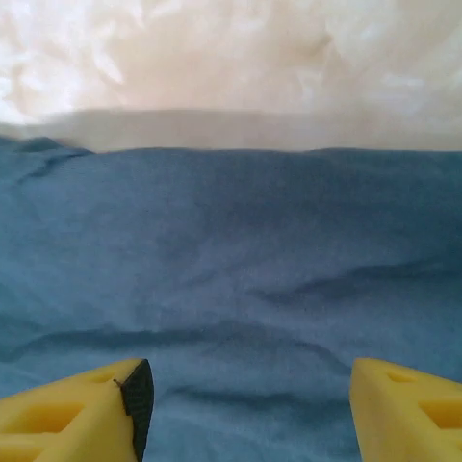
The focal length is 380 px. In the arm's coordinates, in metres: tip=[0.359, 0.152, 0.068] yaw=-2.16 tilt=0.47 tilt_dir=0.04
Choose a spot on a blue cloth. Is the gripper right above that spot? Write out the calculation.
Blue cloth: at (249, 271)
Where the gripper would land: (291, 314)
Offset right in the image: about -0.017 m
Offset up in the image: about 0.016 m
Image right, in the arm's axes = (cos(yaw), sin(yaw)) = (cos(-2.16), sin(-2.16)) = (-0.556, -0.831)
Image up, in the arm's axes = (-sin(yaw), cos(yaw)) = (0.831, -0.556)
Move = offset right * image right + offset up * image up = -0.017 * (-0.556, -0.831) + 0.016 * (0.831, -0.556) = (0.023, 0.005) m
New position = tip + move = (0.359, 0.152) + (0.023, 0.005) = (0.382, 0.157) m
Distance to move = sqrt(0.023^2 + 0.005^2) = 0.024 m
Lined up (within 0.02 m)? 0.024 >= 0.02, so no
